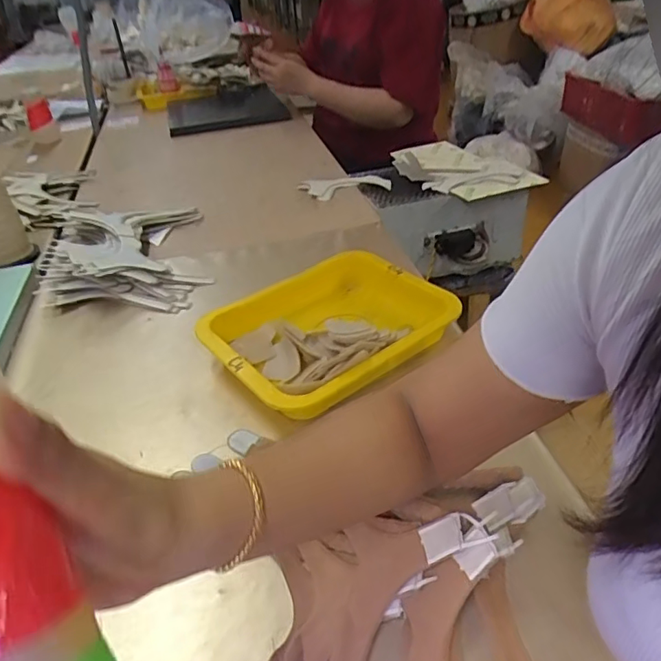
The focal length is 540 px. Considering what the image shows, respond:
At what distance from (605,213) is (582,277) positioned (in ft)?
0.101

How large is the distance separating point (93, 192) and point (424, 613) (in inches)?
38.40

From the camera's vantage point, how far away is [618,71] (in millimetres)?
2179

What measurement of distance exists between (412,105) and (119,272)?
0.937 metres

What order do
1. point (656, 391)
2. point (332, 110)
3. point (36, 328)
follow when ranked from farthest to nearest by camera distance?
point (332, 110) → point (36, 328) → point (656, 391)

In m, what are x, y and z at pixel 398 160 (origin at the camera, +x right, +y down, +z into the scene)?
(0.138, -0.347, 1.101)

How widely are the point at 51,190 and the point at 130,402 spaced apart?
0.681m

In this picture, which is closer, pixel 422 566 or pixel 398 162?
pixel 422 566

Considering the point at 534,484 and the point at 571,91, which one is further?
the point at 571,91

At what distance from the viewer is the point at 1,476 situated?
0.503 feet

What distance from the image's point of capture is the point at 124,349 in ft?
2.078

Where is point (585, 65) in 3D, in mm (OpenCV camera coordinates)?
(1098, -1139, 2321)

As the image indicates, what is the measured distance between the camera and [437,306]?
619 millimetres

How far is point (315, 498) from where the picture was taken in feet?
1.054

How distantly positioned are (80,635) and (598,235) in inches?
10.10

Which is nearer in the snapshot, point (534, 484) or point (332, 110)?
point (534, 484)

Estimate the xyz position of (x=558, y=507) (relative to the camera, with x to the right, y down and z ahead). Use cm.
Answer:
(17.8, 13.8, 42.1)

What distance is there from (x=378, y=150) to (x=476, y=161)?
324mm

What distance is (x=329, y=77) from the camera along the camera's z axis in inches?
52.06

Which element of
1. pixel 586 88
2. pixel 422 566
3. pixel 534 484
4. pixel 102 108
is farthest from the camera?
pixel 586 88

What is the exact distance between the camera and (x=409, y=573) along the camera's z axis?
0.375 metres

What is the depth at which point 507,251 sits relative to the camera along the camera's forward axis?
41.33 inches

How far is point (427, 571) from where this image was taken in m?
0.374
